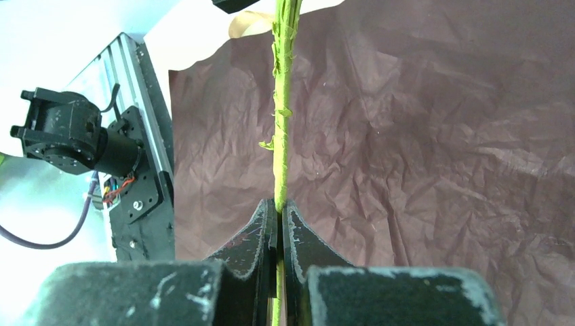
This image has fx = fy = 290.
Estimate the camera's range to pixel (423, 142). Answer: 28.0cm
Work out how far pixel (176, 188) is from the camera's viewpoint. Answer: 39.8cm
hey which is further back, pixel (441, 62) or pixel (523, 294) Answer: pixel (441, 62)
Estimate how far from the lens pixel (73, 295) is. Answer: 3.1cm
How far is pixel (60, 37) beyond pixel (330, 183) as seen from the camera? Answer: 24.2cm
